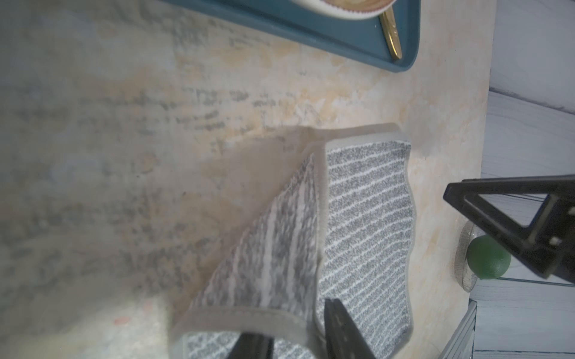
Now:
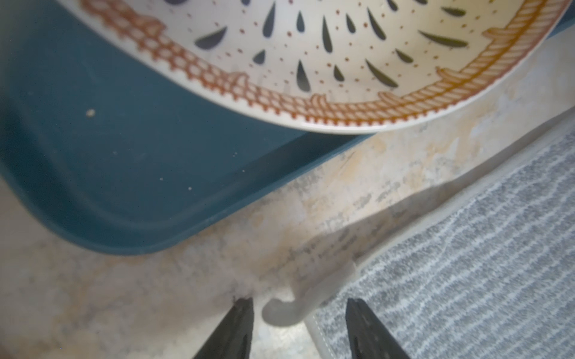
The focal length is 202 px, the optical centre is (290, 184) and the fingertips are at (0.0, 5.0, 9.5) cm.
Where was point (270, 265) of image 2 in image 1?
[106, 93]
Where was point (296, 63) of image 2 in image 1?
out of view
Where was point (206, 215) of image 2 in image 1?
out of view
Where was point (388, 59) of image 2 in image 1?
out of view
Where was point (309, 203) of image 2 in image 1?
[182, 60]
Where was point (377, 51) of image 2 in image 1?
out of view
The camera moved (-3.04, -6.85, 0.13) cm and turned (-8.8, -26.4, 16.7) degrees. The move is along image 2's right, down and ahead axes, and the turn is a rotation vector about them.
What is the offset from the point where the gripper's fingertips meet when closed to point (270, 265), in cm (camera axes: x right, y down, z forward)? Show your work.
In image 1: (106, 93)
Lens distortion: small
With the camera's turn undone = (106, 93) rotated by (8.8, 26.4, -16.7) degrees = (210, 117)
Parallax in y = 117 - 265 = -148 px
Pixels from centre = 117 - 184 = -67 px
Depth = (focal length * move down - pixels from centre * move ahead) / parallax = (202 * (-6.85) - (-67) * 0.13) / (-148) = (-1383.7 - (-8.71)) / (-148) = -1374.99 / (-148) = 9.3 cm
Right of the camera ≈ -0.9 cm
Down from the camera ≈ 3.5 cm
From the fingertips = (right, down, depth) - fingertips = (-0.9, 3.5, 9.3) - (0.0, 5.0, 9.5) = (-0.9, -1.5, -0.2) cm
Between the fingers? maybe
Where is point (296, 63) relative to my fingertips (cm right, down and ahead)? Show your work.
In image 1: out of view, so can't triangulate
Depth by eye ≈ 7.8 cm
Right of the camera ≈ 0.2 cm
Down from the camera ≈ -4.4 cm
From the fingertips = (right, down, depth) - fingertips = (0.2, -4.4, 7.8) - (0.0, 5.0, 9.5) = (0.2, -9.4, -1.7) cm
Between the fingers? no
